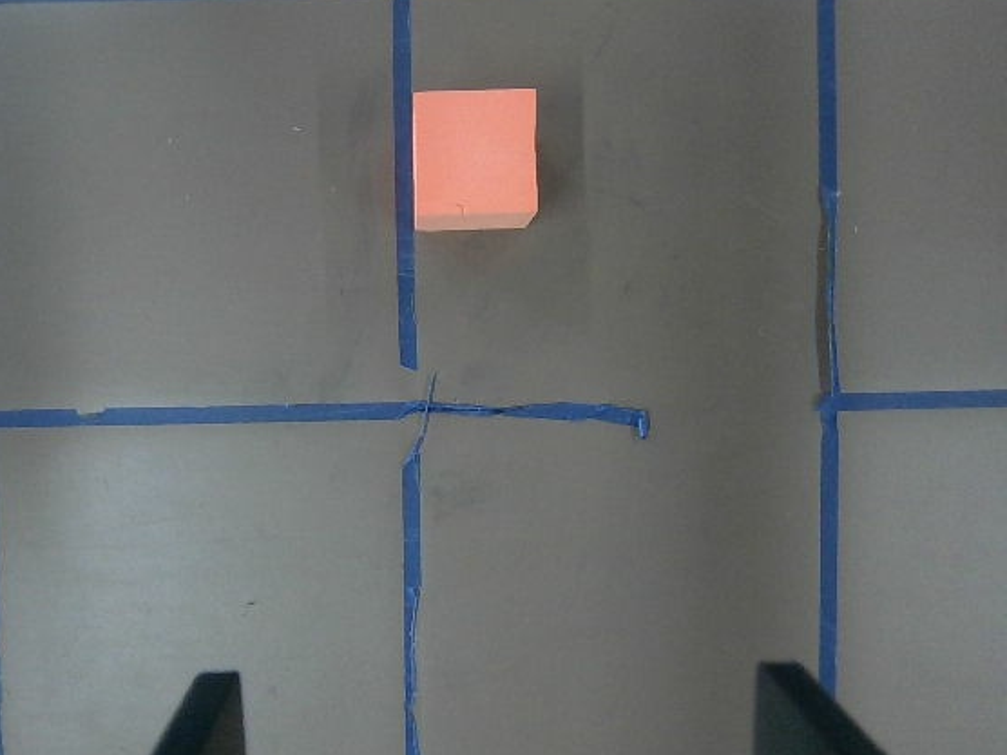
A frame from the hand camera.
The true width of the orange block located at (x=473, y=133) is 6 centimeters.
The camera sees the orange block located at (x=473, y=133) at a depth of 41 centimeters.
